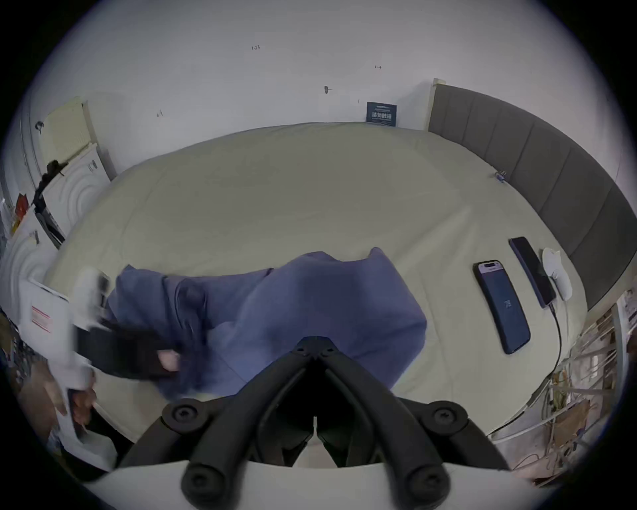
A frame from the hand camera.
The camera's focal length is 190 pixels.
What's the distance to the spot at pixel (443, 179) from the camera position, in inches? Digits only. 14.8
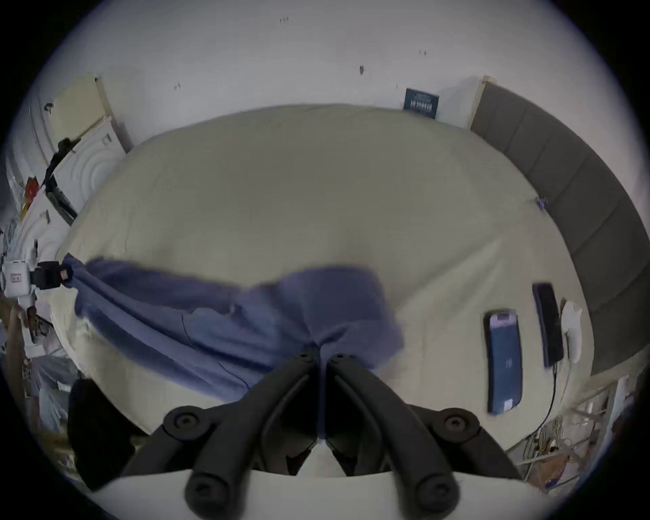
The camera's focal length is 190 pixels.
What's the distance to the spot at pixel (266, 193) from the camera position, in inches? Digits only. 12.8
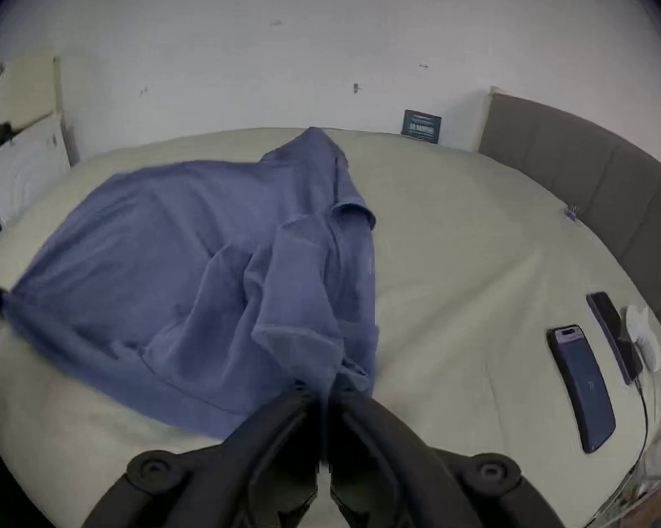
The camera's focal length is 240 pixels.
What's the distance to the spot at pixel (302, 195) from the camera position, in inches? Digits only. 11.7
